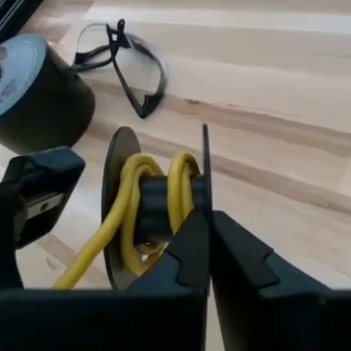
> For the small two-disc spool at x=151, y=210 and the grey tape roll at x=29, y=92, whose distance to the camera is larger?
the grey tape roll
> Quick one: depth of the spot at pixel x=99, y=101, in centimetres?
33.6 centimetres
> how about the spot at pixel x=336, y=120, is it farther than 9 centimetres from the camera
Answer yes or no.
yes
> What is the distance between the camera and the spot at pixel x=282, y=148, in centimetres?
22.8 centimetres
